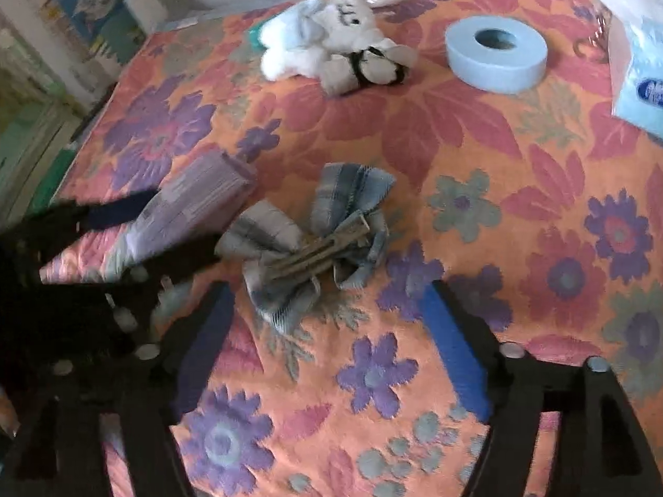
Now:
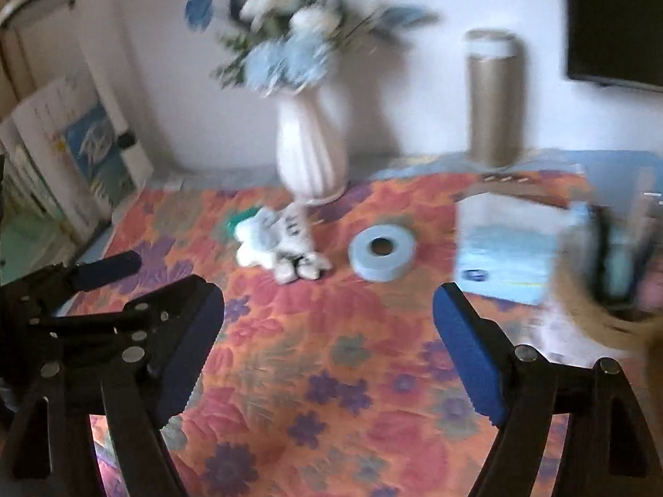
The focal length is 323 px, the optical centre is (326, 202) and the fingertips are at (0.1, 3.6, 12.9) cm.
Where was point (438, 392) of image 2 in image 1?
[620, 300]
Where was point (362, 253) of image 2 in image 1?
[464, 45]
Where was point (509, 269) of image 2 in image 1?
out of view
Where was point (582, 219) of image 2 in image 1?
out of view
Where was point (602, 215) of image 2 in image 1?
out of view
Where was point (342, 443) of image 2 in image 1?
[446, 406]
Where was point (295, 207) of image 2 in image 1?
out of view
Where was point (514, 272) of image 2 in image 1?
out of view
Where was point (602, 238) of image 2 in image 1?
out of view
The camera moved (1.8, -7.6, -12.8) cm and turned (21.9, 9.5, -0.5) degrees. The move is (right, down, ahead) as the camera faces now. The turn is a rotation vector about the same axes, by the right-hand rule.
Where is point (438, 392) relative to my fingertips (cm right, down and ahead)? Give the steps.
In image 1: (620, 300)
Lens distortion: too large to triangulate
Depth: about 21.2 cm
Right of the camera: about 8.9 cm
Down from the camera: about 15.0 cm
From the fingertips = (right, down, depth) - fingertips = (8.9, 15.0, 21.2) - (0.1, 3.6, 12.9) = (8.8, 11.4, 8.3) cm
Would the fingertips close on that exact spot? no
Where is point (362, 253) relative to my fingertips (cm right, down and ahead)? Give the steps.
In image 1: (464, 45)
Lens distortion: too large to triangulate
Depth: about 32.9 cm
Right of the camera = (x - centre x) * depth / focal length = (362 - 326) * 32.9 / 323 = 3.7 cm
Down from the camera = (y - centre y) * depth / focal length = (253 - 202) * 32.9 / 323 = 5.2 cm
From the fingertips = (right, down, depth) - fingertips = (3.7, 5.2, 32.9) - (0.1, 3.6, 12.9) = (3.6, 1.6, 20.0) cm
Would the fingertips close on that exact spot? no
